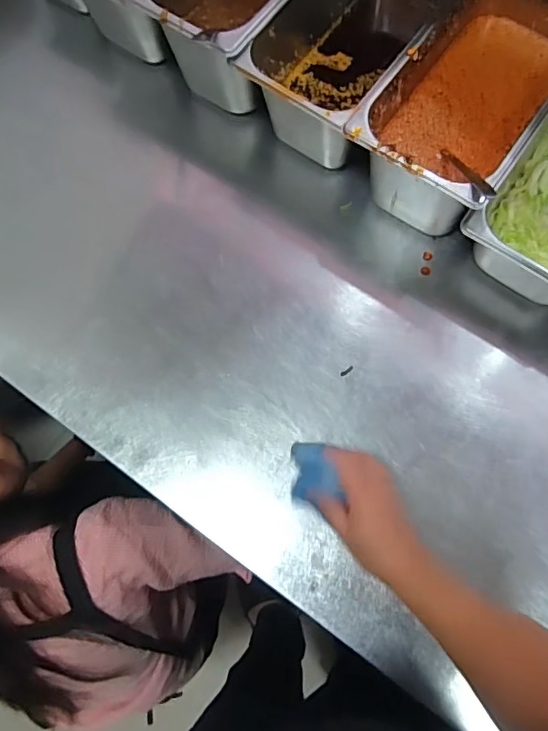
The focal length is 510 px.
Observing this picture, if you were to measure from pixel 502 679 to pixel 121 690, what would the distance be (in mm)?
651

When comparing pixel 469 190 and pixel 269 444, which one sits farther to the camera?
pixel 269 444

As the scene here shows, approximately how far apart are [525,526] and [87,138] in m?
0.826

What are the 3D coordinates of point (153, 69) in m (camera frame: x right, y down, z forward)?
(-0.180, -0.446, 0.779)

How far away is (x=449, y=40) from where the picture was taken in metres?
0.614

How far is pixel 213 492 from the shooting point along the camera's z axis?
0.600 m

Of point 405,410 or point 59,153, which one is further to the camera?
point 59,153

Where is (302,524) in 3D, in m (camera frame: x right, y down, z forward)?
(0.033, 0.181, 0.580)

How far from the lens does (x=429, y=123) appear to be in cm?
60.2

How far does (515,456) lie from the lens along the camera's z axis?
1.893 feet

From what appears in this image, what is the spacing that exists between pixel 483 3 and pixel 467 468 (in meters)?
0.574

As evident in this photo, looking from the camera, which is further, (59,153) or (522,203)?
(59,153)

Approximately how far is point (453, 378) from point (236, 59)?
0.445 meters

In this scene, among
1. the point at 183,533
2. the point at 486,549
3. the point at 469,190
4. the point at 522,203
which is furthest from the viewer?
the point at 183,533

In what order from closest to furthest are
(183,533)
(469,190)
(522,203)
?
(469,190) → (522,203) → (183,533)

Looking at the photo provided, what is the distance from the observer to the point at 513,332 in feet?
2.026

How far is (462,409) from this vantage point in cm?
59.9

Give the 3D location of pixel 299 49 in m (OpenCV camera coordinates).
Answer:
(0.034, -0.410, 0.659)

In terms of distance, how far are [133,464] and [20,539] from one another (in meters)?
0.199

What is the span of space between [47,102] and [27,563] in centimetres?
67.5

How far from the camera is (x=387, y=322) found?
62.1cm

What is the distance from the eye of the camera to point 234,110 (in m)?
0.719

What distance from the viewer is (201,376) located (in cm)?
63.8
